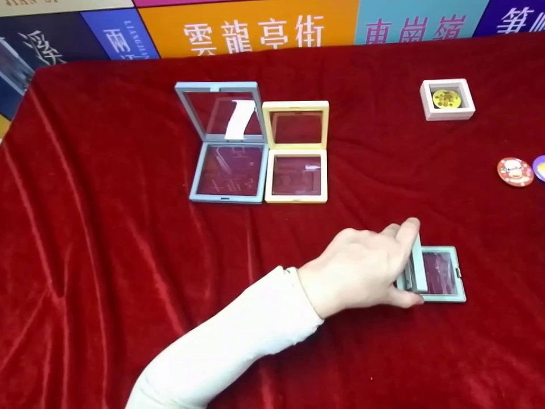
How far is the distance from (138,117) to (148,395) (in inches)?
17.09

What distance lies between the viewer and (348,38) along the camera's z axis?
570 millimetres

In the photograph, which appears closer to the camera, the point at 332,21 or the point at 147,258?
the point at 147,258

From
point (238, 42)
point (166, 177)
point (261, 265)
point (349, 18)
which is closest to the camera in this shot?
point (261, 265)

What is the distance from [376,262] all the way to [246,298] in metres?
0.135

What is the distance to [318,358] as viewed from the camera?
346 mm

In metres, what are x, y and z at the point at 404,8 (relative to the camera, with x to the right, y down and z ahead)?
(0.234, -0.348, 0.522)

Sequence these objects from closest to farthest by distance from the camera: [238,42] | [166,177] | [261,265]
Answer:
1. [261,265]
2. [166,177]
3. [238,42]

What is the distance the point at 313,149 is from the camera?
1.521ft

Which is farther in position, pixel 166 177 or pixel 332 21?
pixel 332 21

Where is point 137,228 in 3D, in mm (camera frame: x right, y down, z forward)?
(-195, 36, 450)

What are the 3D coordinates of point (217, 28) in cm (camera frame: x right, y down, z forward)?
(-10.3, -33.0, 57.7)

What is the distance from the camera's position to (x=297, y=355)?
0.350m

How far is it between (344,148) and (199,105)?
0.266 meters

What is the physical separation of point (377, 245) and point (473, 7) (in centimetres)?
50.7

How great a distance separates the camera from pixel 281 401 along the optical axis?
331mm

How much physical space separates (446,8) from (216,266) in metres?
0.589

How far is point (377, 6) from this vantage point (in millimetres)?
521

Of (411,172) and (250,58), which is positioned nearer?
(411,172)

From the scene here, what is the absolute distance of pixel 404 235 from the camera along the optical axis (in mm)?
307

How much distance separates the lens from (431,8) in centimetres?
52.1

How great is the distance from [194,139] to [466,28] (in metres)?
0.540

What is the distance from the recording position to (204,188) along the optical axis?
1.503 ft
